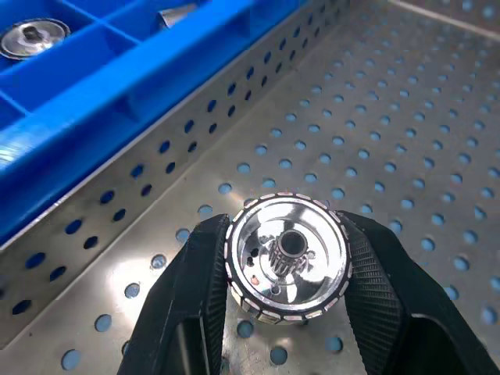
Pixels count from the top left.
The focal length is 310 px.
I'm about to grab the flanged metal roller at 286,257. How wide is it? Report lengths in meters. About 0.034 m
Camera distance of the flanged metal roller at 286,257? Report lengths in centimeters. About 8.2 cm
